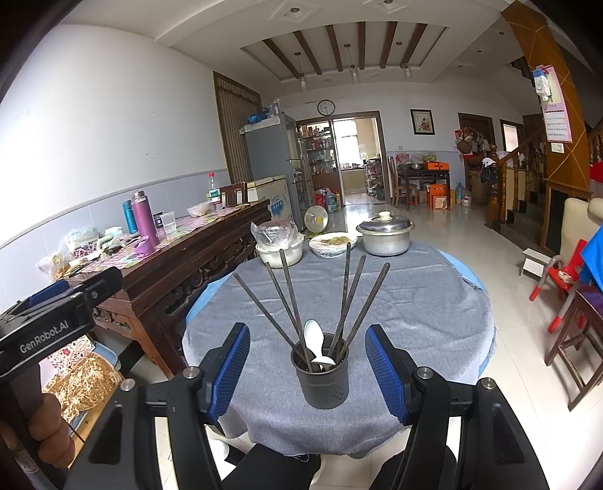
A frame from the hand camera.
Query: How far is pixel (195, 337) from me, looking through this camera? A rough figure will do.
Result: Roughly 53 centimetres.
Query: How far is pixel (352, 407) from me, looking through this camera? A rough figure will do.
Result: Roughly 31 centimetres.
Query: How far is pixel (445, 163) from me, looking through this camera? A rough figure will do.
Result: Roughly 340 centimetres.
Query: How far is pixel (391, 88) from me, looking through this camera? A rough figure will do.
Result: Roughly 357 centimetres.
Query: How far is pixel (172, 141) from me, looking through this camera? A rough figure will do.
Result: Roughly 169 centimetres.
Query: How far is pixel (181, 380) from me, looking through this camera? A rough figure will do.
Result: Roughly 7 centimetres.
